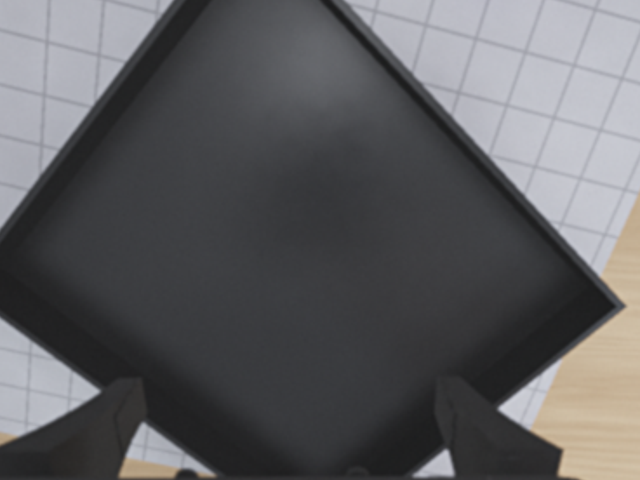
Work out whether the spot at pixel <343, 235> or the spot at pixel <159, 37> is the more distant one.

The spot at pixel <343, 235>.

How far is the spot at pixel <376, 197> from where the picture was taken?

24.1 cm.

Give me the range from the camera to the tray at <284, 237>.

24.8 cm.

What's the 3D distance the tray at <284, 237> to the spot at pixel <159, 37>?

10.9 cm.

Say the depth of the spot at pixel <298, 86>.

22.7 cm.

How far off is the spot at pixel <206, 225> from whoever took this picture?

24.7 cm.

